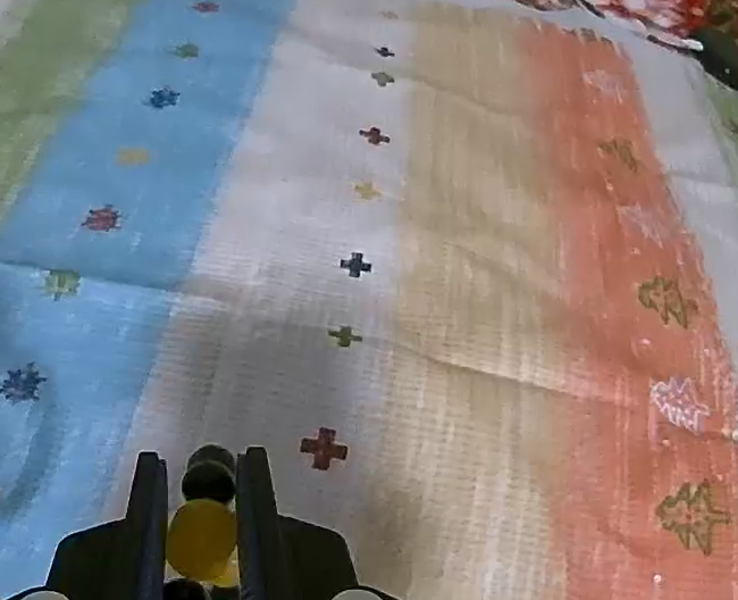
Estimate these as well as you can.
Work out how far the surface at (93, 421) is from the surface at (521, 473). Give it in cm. About 19.3 centimeters.
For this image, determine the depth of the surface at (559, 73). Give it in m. The surface at (559, 73) sits about 0.543 meters away.
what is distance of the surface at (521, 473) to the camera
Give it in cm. Roughly 30.6 centimeters from the viewpoint.
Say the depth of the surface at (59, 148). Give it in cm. Close to 39.2 centimeters.
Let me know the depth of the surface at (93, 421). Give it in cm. That's 28.5 centimeters.
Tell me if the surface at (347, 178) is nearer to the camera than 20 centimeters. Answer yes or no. No
